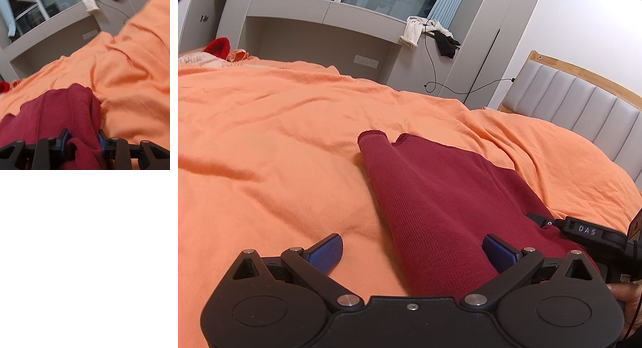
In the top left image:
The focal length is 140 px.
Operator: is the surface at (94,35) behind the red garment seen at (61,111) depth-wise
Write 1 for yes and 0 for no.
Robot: 1
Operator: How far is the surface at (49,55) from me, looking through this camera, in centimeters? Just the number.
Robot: 238.4
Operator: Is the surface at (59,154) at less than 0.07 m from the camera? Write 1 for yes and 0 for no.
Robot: 0
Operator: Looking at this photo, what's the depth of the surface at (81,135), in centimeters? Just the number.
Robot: 11.8
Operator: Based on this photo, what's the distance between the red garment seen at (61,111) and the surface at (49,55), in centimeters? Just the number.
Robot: 236.6
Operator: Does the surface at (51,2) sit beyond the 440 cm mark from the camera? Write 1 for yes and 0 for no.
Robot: 0
